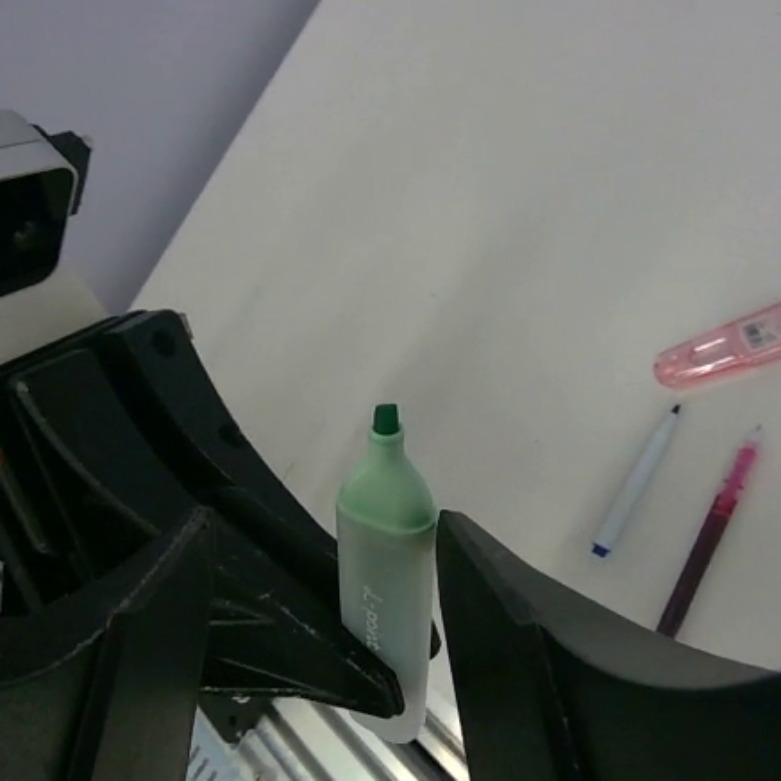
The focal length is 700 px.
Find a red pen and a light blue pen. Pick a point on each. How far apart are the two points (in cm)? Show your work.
Red pen: pixel (724, 504), depth ≈ 33.2 cm
Light blue pen: pixel (640, 474), depth ≈ 36.0 cm
Offset across the image ≈ 3.1 cm
Depth offset = 36.0 − 33.2 = 2.8 cm
Total distance = √(offset across the image² + depth offset²) = √(3.1² + 2.8²) = 4.2 cm
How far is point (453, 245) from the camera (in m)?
0.47
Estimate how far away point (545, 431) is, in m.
0.40
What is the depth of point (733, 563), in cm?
32.7
